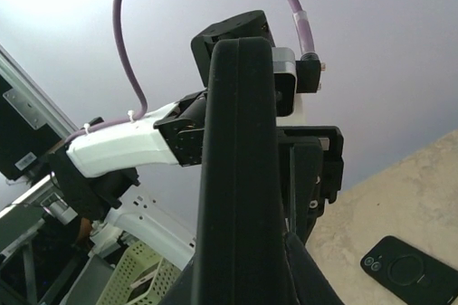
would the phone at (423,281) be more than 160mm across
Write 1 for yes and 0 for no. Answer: 0
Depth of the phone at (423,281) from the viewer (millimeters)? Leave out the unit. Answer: 481
